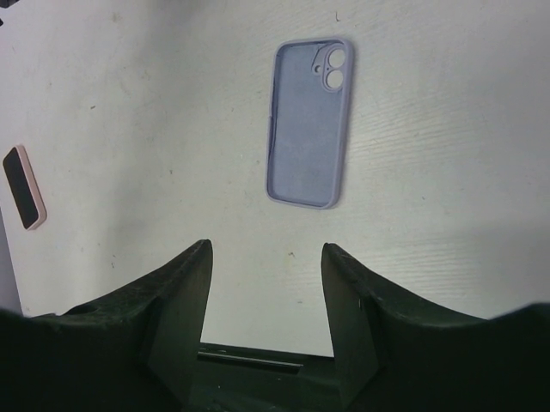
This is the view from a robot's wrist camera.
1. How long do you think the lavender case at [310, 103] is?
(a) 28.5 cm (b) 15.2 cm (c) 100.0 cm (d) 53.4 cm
b
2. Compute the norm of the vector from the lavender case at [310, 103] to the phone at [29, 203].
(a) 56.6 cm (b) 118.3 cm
a
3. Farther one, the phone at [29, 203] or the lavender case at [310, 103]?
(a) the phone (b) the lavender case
a
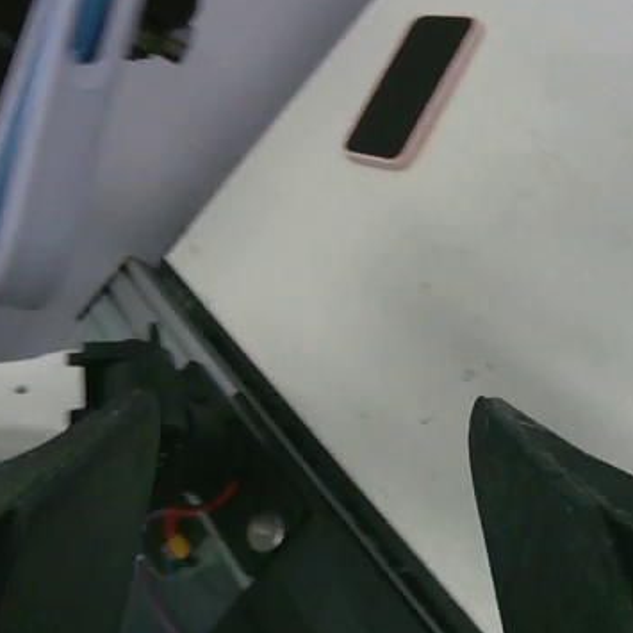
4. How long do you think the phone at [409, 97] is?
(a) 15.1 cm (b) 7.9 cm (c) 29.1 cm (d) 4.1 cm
a
